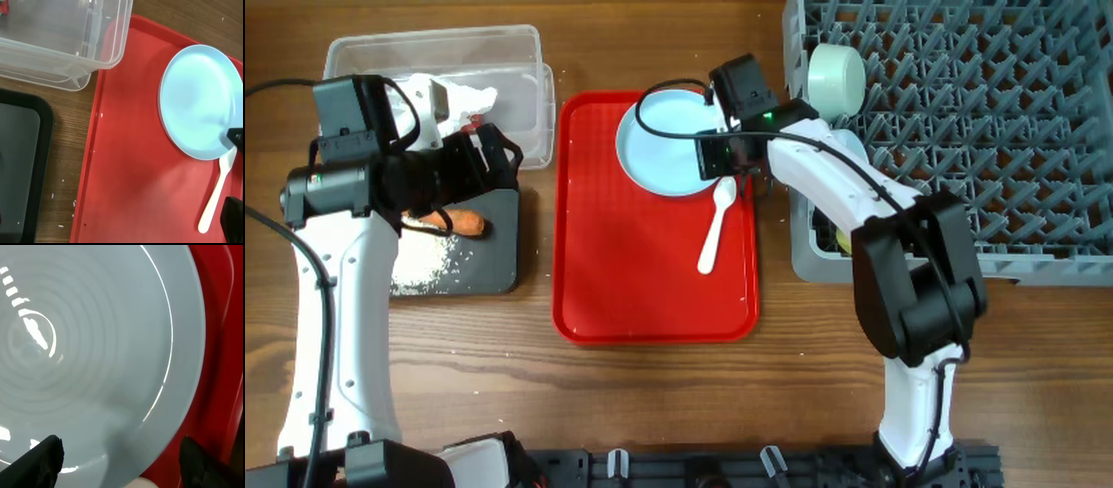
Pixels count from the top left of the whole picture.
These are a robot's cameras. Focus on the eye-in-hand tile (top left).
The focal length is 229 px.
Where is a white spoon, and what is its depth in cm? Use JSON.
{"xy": [216, 190], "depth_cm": 38.3}
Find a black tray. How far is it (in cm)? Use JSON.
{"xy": [13, 155], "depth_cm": 26.9}
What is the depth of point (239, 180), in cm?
41.1
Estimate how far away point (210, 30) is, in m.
0.41
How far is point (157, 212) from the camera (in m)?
0.34
